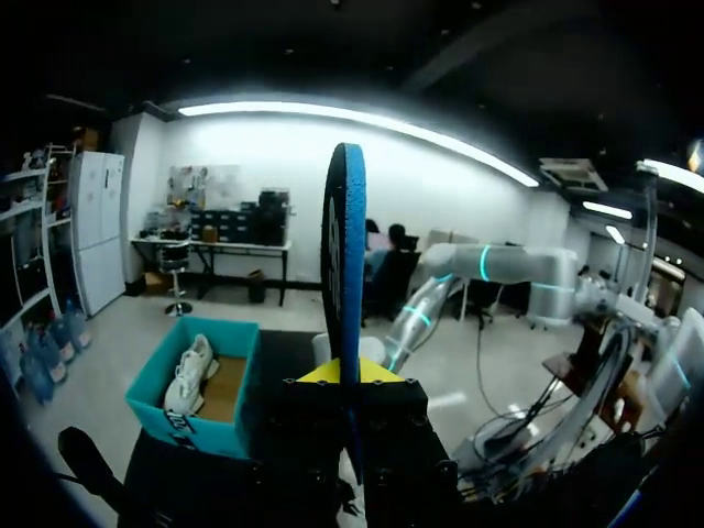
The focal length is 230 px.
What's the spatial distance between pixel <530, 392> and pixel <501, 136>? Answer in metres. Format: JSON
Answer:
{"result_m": 3.673}
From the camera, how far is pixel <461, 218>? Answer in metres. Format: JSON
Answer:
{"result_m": 3.455}
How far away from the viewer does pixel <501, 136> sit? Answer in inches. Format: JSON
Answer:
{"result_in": 109.4}
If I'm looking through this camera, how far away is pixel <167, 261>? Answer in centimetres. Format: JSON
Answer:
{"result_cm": 178.6}
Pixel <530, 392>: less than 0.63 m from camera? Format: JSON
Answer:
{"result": false}
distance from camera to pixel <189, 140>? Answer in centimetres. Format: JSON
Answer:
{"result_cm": 229.8}
